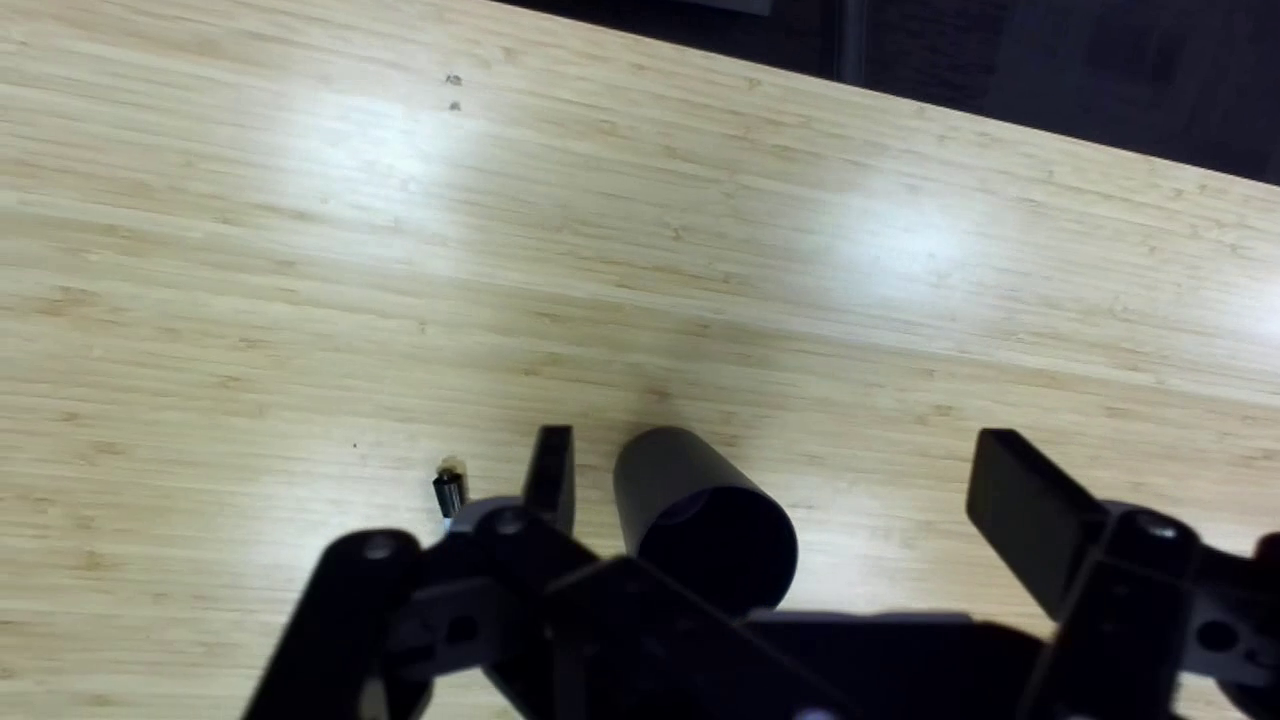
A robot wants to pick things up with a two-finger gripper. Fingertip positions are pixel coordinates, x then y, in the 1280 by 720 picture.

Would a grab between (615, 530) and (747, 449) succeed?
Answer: Yes

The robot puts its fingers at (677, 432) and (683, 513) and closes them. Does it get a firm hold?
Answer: Yes

